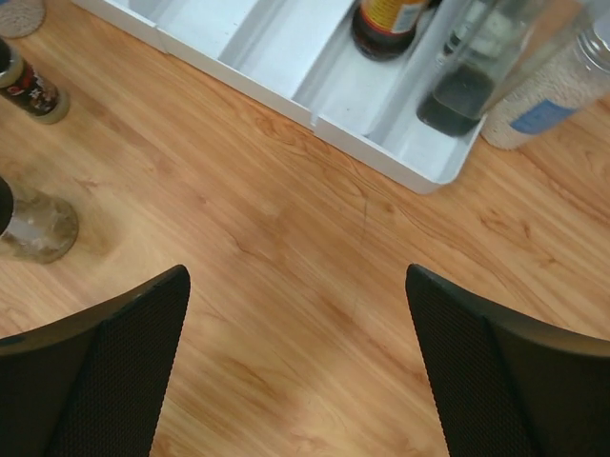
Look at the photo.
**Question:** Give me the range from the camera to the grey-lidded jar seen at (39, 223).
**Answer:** approximately 290 mm

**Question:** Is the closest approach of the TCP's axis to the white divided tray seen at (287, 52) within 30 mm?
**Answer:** no

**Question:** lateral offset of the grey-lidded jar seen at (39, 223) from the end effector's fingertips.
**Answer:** 207 mm to the left

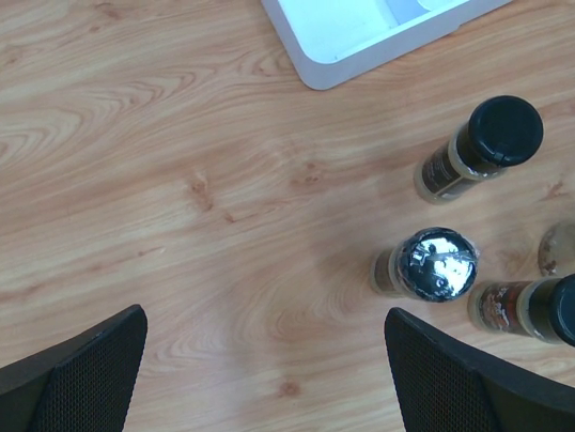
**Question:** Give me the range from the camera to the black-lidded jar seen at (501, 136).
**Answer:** approximately 229 mm

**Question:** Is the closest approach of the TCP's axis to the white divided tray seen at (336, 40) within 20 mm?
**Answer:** no

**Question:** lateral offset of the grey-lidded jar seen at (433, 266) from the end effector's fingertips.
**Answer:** 89 mm to the right

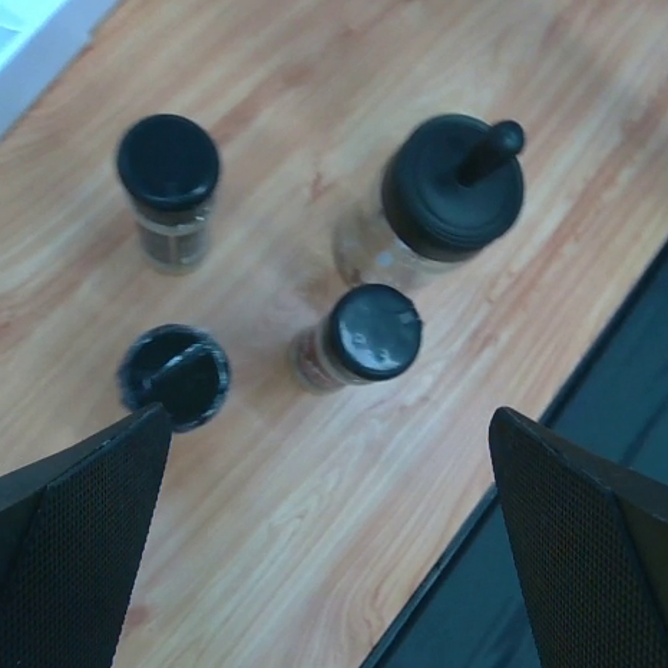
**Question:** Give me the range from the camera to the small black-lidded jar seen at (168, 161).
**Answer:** approximately 218 mm

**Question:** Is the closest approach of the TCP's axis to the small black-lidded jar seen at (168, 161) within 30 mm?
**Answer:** no

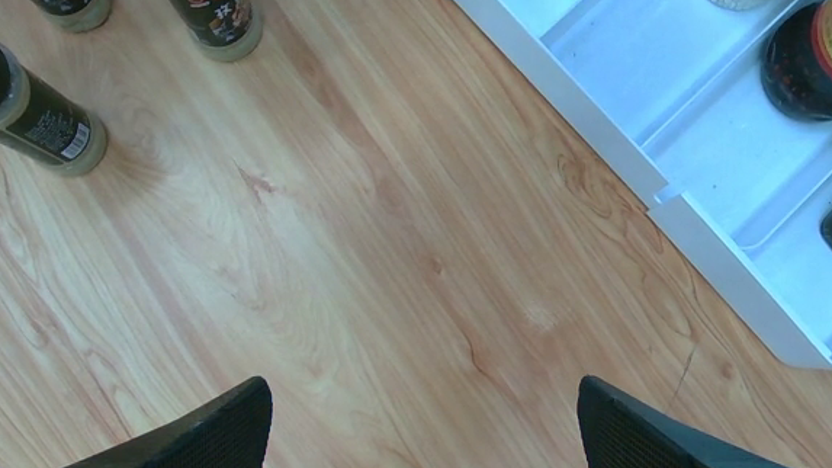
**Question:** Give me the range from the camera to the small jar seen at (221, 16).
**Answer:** approximately 282 mm

